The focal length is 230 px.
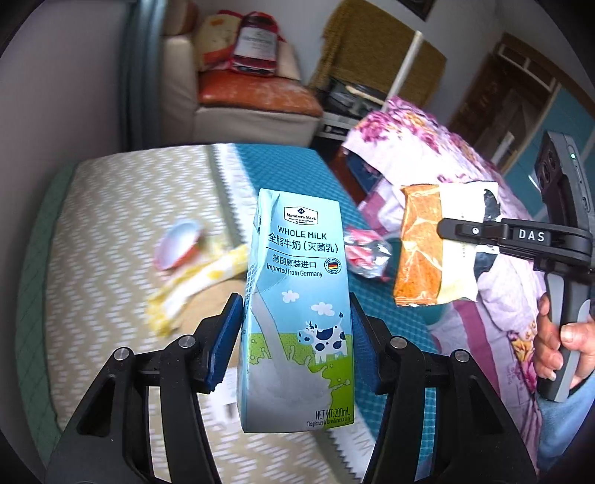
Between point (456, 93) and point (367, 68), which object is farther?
point (456, 93)

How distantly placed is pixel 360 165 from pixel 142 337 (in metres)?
0.843

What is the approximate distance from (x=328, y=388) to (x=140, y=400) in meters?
0.076

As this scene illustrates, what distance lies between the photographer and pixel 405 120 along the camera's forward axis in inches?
28.29

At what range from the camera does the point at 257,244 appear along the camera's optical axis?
0.108 metres

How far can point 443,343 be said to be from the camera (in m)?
0.532

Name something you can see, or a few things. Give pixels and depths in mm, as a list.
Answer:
- yellow wrapper (197, 279): 205 mm
- light blue milk carton (298, 298): 100 mm

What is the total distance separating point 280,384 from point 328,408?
0.024 metres

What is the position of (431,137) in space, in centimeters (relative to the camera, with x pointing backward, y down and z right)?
(-65.8, -38.1, 51.6)

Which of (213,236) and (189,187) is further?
(189,187)

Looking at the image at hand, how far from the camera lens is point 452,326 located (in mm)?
505

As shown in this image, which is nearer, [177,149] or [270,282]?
[270,282]

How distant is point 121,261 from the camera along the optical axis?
0.736ft

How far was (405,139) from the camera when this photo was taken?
639 mm

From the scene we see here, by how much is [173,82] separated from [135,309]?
0.927 m

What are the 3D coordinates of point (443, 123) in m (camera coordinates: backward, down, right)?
(-2.224, -1.560, 2.013)

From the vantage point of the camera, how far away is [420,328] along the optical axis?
0.959 ft

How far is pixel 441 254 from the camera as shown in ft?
0.576
